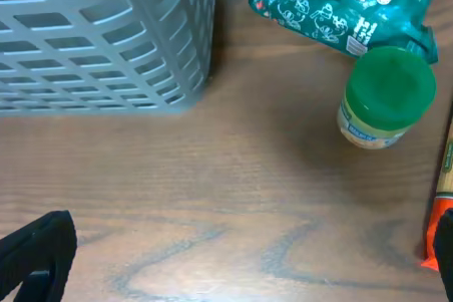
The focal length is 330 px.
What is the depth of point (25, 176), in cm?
33.9
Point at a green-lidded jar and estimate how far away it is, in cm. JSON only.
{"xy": [391, 90], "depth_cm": 25.2}
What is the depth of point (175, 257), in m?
0.297
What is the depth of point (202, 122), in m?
0.344
